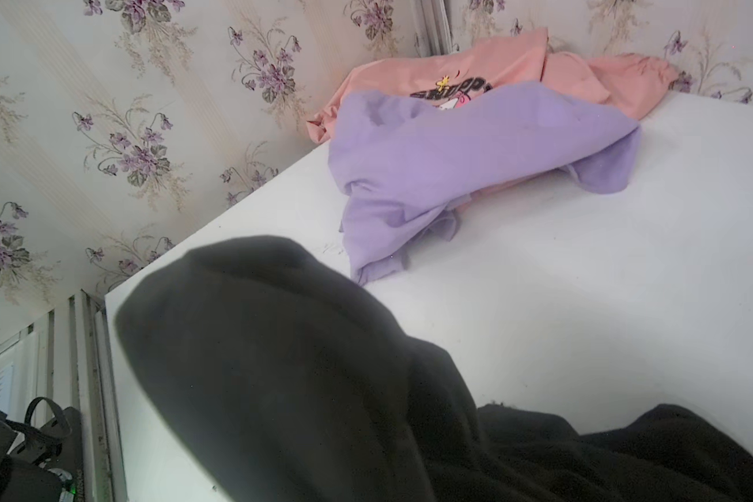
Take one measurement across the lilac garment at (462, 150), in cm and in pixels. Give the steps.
True span ≈ 26.1 cm
Opposite edges: (346, 193), (591, 103)
Span in pixels = √((591 - 346)² + (193 - 103)²) = 261 px
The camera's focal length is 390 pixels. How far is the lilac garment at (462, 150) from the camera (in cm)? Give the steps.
Distance from the camera = focal length × true span / span in pixels = 390 × 26.1 / 261 = 39.0 cm
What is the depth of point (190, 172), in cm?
61.4
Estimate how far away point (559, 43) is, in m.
0.598
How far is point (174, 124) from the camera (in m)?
0.577
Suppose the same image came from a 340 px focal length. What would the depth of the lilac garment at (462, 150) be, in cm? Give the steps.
Distance from the camera = focal length × true span / span in pixels = 340 × 26.1 / 261 = 34.0 cm
